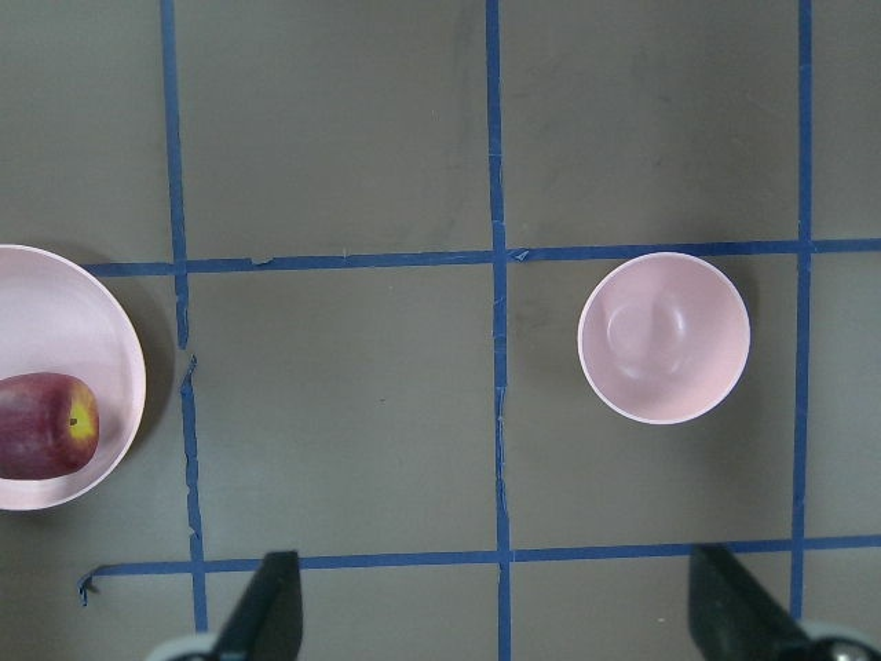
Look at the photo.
how much further does the gripper need to advance to be level with the bowl at (x=665, y=320)
Use meters. Leave out the unit.

0.336

What up/down adjustment of the end effector, in its own frame, centers it on the bowl at (x=665, y=320)? Use meters.

up 0.033

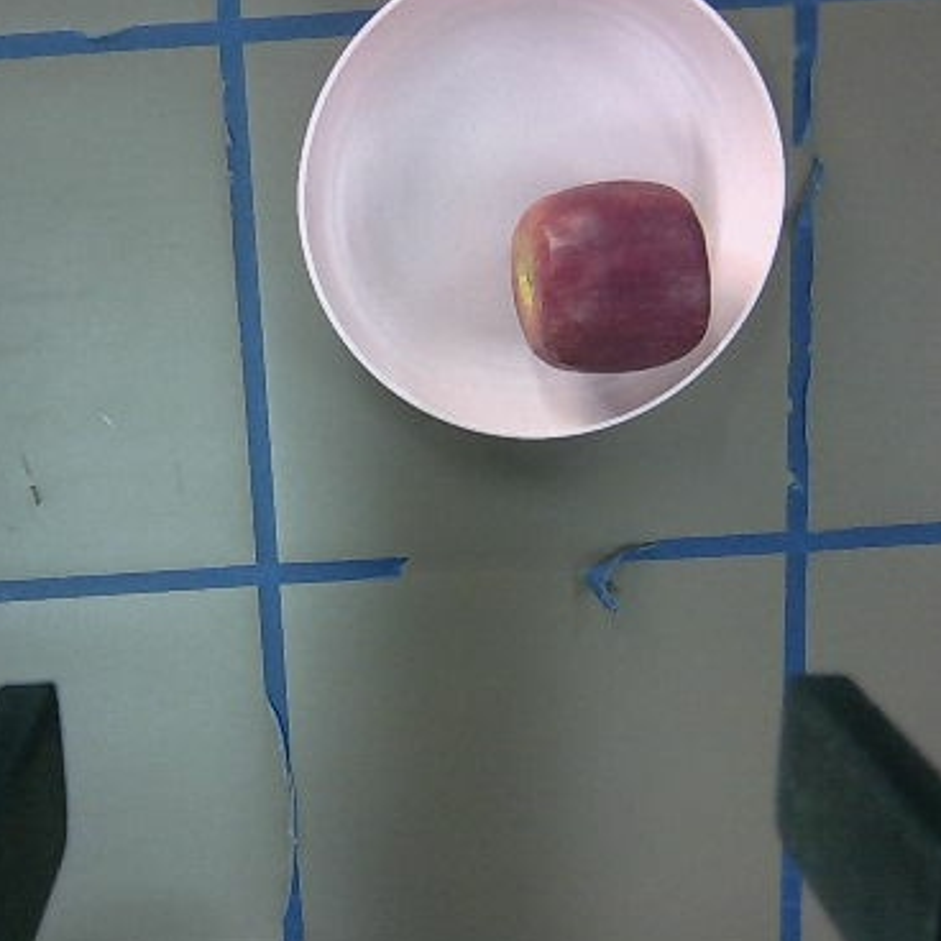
how much further does the gripper need to advance to be level with the bowl at (x=535, y=67)
Use meters. Leave out the unit.

0.366

What up/down adjustment of the end effector, in its own frame, centers it on the bowl at (x=535, y=67)? Use meters.

up 0.112

